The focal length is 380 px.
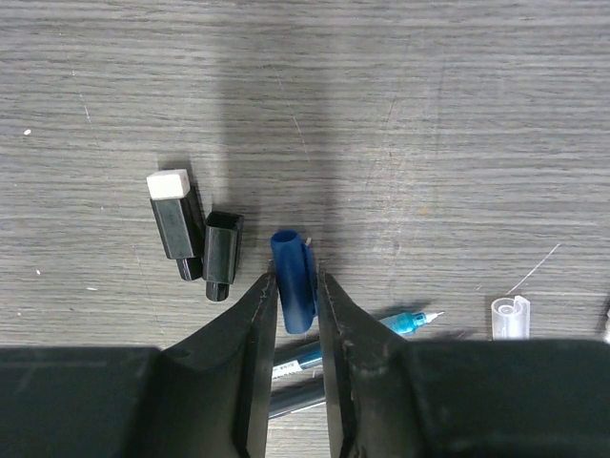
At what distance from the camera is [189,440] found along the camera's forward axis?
4.6 centimetres

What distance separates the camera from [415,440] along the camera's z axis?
32 mm

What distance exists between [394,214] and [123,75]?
0.101 meters

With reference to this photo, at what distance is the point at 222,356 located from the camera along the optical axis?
0.068 metres

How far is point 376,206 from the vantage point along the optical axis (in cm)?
13.5

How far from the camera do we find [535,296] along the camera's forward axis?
15.3 centimetres

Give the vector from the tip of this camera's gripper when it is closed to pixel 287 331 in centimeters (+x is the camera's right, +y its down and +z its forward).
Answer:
(-0.3, 2.2, 0.4)

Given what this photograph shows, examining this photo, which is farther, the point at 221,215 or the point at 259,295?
the point at 221,215

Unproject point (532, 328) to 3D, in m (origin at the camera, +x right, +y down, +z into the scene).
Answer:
(0.101, 0.041, 0.161)

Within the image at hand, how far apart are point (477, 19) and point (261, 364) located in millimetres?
113

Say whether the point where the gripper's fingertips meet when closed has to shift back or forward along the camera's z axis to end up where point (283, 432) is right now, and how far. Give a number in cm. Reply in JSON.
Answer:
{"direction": "forward", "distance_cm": 4.6}

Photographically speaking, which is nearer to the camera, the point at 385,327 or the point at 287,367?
the point at 385,327

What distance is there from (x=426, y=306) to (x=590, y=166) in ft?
0.252

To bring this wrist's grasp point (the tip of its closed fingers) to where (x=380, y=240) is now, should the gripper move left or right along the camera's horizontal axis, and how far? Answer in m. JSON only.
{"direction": "right", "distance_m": 0.033}

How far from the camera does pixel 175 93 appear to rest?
11.8 centimetres

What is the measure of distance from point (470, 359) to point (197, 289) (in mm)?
133

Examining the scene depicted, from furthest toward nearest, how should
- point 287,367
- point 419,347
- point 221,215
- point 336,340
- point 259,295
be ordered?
point 287,367
point 221,215
point 259,295
point 336,340
point 419,347

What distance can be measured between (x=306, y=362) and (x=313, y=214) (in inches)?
2.59

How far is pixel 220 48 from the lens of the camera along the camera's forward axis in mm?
112

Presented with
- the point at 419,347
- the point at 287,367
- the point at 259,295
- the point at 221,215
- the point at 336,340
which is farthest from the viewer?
the point at 287,367

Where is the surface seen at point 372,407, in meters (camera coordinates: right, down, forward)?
(0.010, 0.023, 0.049)

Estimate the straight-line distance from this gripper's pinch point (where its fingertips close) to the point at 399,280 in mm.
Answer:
42

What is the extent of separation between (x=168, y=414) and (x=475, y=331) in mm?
154

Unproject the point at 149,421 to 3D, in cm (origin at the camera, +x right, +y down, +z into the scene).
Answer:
(-1.4, 1.7, 3.4)

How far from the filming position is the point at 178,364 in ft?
0.137

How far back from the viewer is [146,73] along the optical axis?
0.380 ft

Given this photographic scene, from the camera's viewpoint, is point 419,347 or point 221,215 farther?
point 221,215
